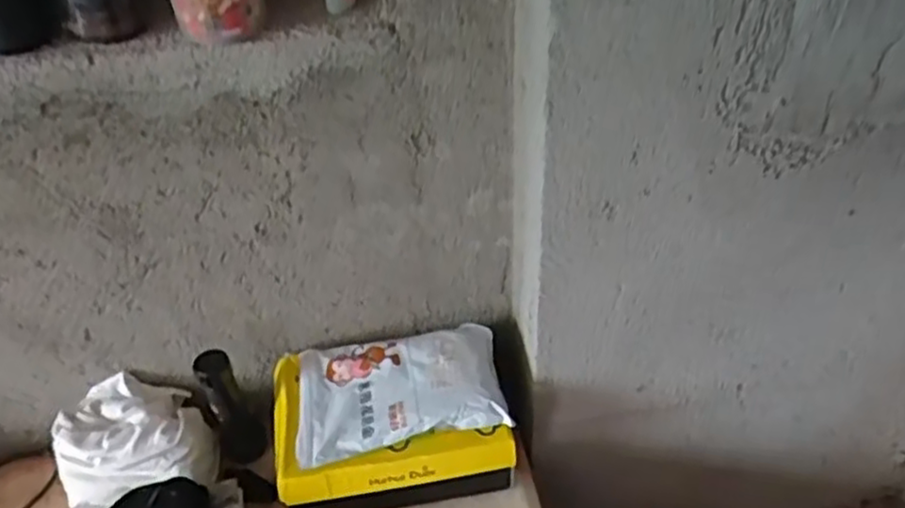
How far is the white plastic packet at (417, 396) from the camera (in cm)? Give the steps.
Opposite edges: (295, 446), (506, 402)
Physical span ~ 24.3 cm
Apparent span = sqrt((506 - 295)**2 + (446 - 402)**2) = 216 px
Focal length ~ 740 px
Depth = focal length * physical span / apparent span = 740 * 24.3 / 216 = 83.2 cm
